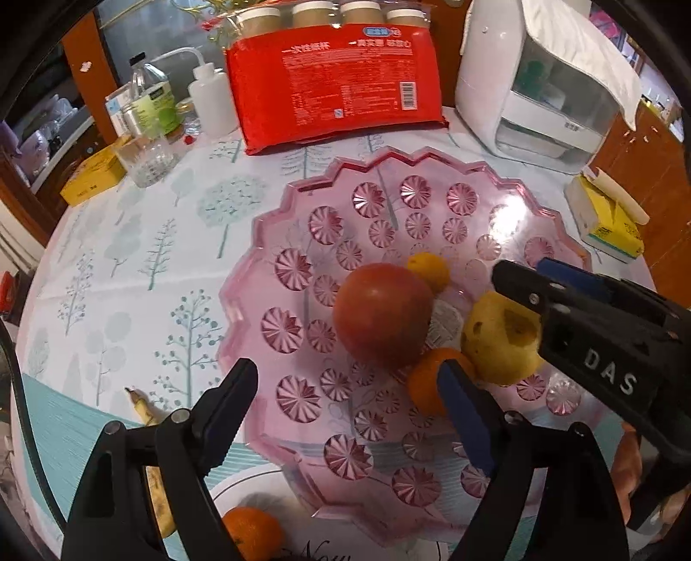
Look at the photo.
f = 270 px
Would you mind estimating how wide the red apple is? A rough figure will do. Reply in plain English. 58 mm, roughly.
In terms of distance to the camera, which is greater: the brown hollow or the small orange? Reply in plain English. I'd go with the small orange.
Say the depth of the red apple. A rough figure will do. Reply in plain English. I'd estimate 144 mm.
